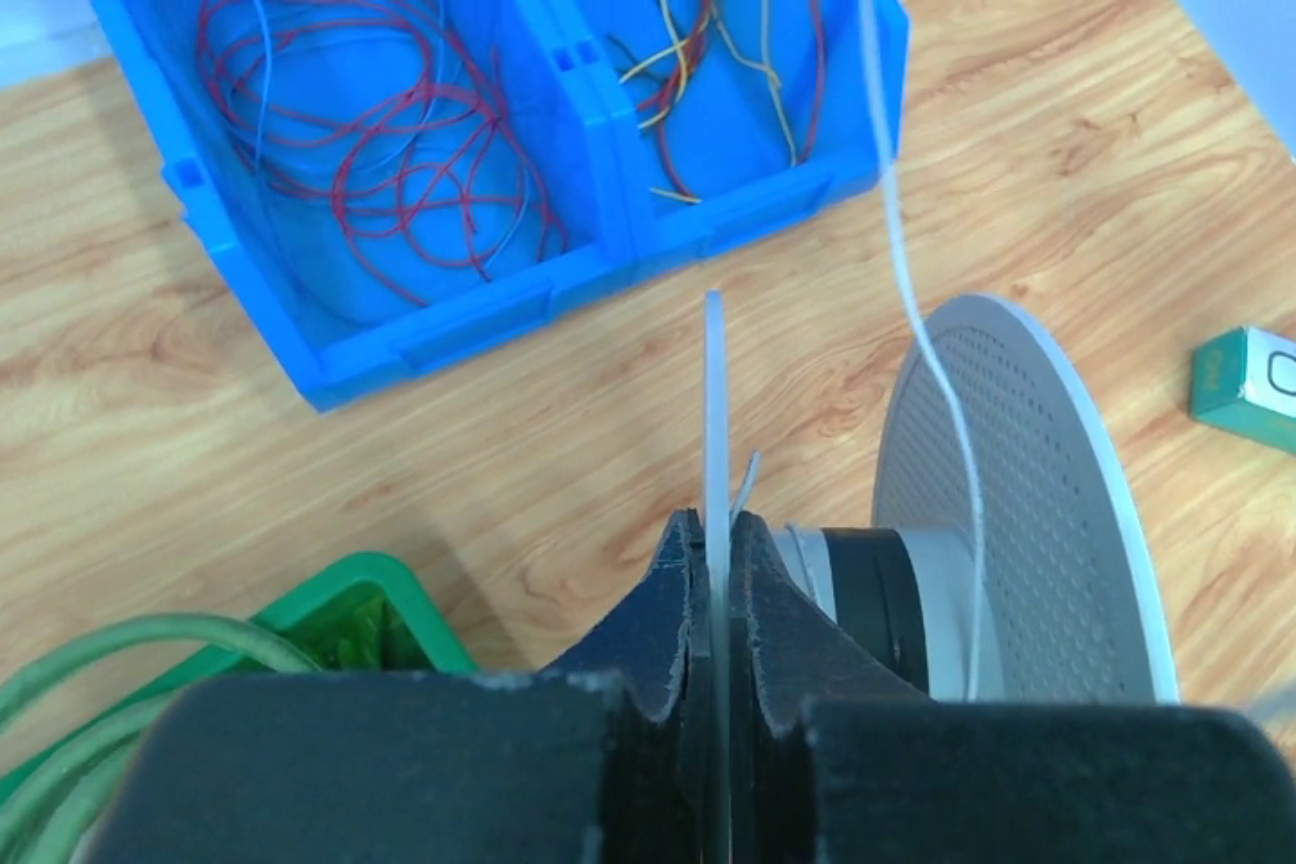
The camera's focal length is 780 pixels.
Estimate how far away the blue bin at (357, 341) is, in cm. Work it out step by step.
Actual span: about 28.2 cm
Edges: (182, 205), (825, 205)
Span in pixels = 825 - 182 = 643 px
Distance from the camera = focal length * actual span / span in pixels = 780 * 28.2 / 643 = 34.2 cm
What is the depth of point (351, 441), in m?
0.363
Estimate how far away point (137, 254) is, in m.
0.362
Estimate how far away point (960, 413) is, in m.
0.177
